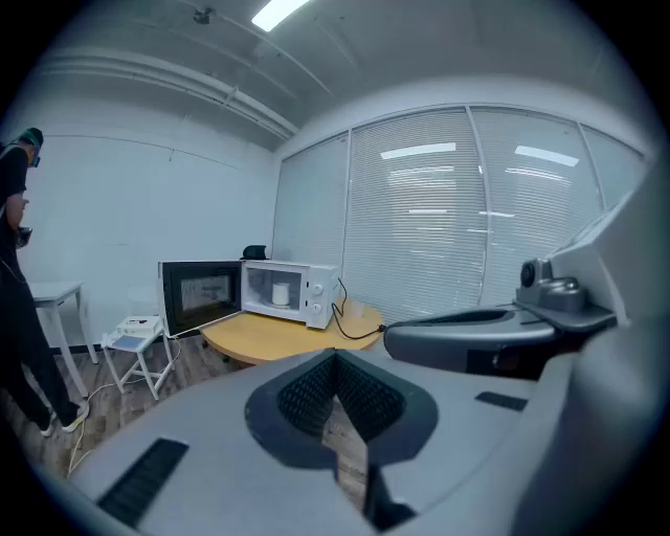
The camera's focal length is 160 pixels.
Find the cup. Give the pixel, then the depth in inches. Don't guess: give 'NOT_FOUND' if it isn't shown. [280, 296], 28.8 in
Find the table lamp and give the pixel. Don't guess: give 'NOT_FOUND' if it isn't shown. NOT_FOUND
